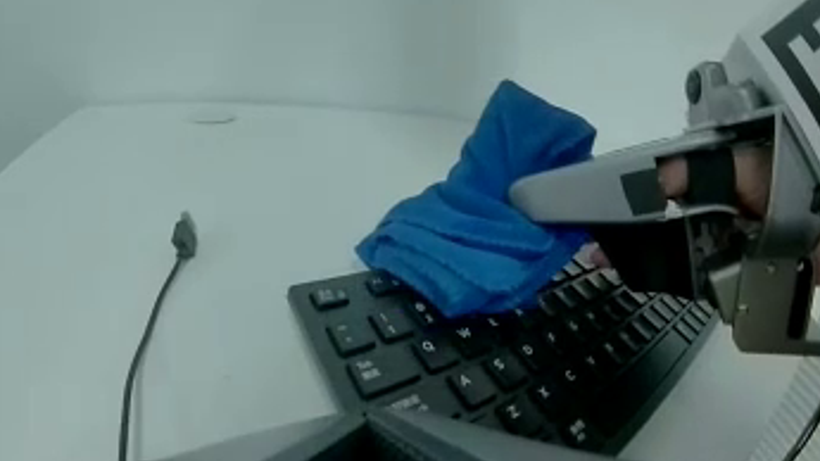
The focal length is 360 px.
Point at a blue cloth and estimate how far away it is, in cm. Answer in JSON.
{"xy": [457, 243], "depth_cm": 17.4}
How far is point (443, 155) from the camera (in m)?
0.41
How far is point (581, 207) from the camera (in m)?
0.15
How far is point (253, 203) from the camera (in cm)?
25.9
